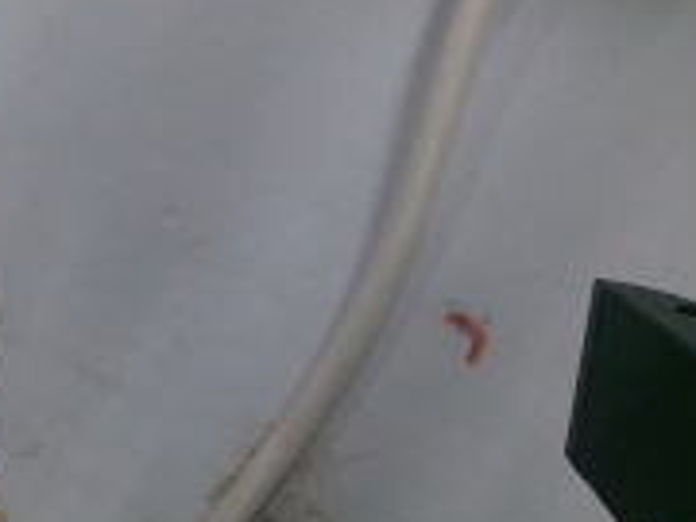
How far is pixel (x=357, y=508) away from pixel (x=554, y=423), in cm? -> About 4.3 centimetres.
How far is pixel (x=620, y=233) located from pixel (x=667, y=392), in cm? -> About 8.2 centimetres.
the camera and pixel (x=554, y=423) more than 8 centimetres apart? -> Yes.
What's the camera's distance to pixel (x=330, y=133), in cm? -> About 17.6 centimetres.
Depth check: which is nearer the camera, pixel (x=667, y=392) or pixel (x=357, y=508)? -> Pixel (x=667, y=392).
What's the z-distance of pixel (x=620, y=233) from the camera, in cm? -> About 17.6 centimetres.
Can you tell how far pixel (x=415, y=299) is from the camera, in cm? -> About 17.4 centimetres.
